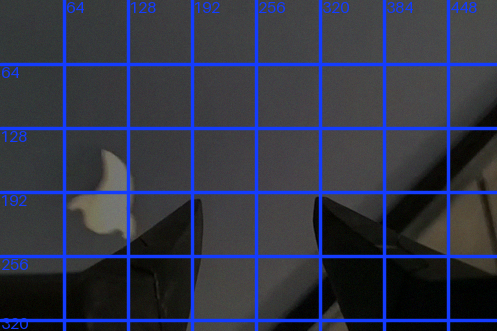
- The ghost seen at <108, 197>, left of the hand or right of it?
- Left
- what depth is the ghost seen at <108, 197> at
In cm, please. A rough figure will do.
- 13 cm
